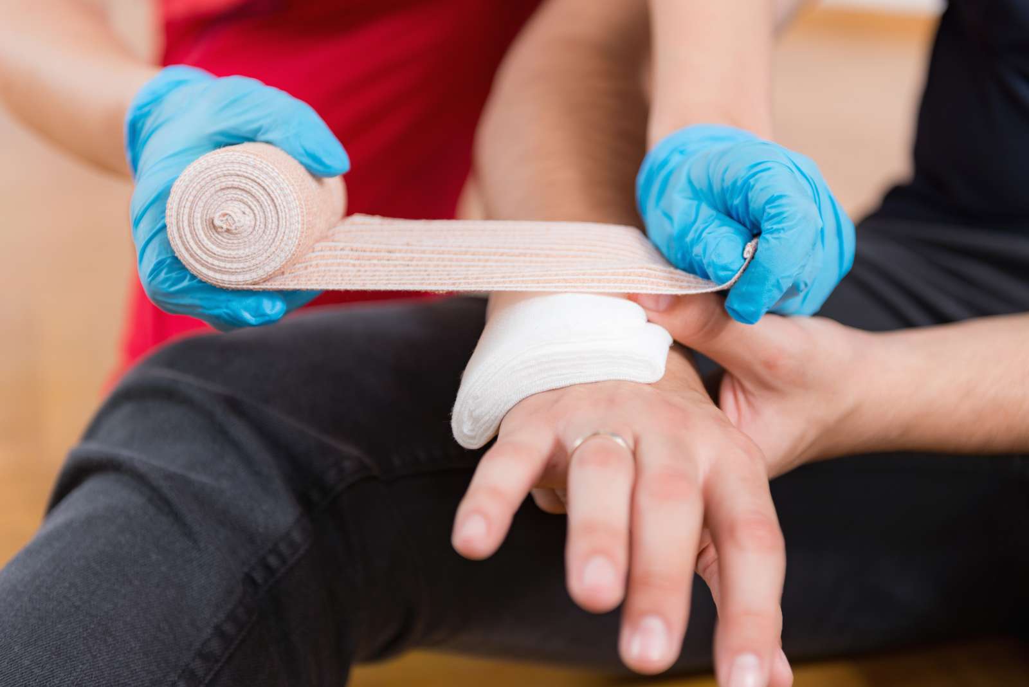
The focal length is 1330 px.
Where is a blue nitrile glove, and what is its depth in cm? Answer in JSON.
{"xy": [190, 136], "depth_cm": 50.4}
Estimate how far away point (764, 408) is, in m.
0.497
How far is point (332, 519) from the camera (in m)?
0.522
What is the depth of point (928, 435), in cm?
53.3
